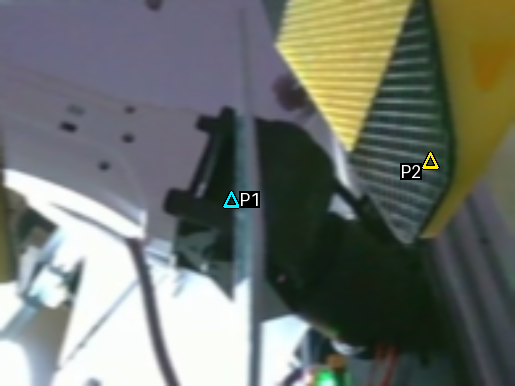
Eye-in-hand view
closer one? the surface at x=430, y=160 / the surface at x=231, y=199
The surface at x=430, y=160.
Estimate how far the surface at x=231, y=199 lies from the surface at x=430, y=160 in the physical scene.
282 mm.
